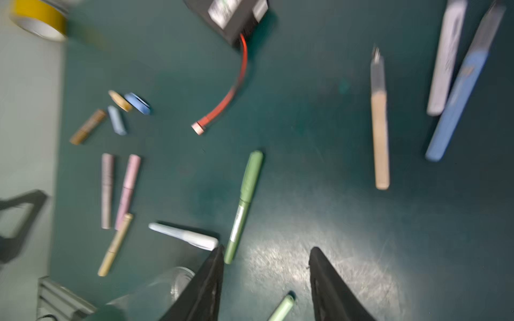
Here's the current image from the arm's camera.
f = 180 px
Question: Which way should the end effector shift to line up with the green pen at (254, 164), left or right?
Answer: left

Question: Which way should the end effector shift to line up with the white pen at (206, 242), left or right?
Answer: left

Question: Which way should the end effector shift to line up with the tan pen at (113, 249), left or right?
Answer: left

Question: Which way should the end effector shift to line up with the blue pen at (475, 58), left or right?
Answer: right

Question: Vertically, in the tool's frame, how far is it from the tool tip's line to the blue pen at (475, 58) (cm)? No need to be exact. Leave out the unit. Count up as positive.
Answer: 9

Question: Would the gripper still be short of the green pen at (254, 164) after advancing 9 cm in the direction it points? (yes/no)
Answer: yes

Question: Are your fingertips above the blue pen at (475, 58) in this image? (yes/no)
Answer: no

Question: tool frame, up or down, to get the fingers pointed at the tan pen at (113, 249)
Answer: down

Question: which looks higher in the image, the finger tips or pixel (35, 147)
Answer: pixel (35, 147)

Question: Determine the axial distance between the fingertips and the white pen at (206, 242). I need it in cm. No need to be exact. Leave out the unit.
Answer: 10

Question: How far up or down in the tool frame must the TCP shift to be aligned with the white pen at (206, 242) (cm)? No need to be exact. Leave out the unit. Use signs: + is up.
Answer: -12

